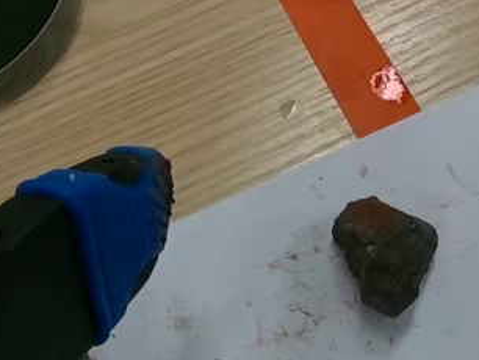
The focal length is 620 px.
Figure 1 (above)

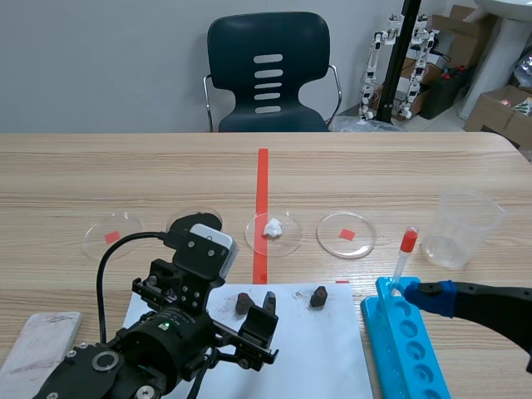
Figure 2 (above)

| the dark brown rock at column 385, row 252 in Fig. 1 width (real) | 0.025 m |
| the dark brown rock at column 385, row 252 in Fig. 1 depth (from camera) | 0.141 m |
